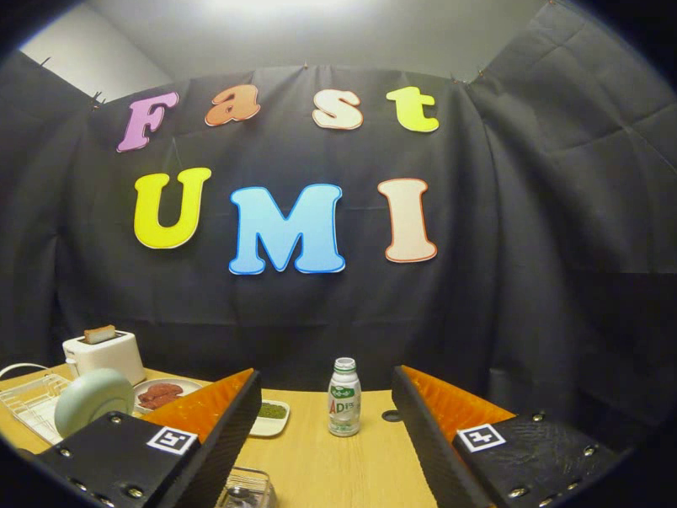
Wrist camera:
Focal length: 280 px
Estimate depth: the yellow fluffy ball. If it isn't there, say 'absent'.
absent

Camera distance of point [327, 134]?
around 32.3 inches

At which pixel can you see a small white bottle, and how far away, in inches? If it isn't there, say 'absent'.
[344, 398], 16.5 inches

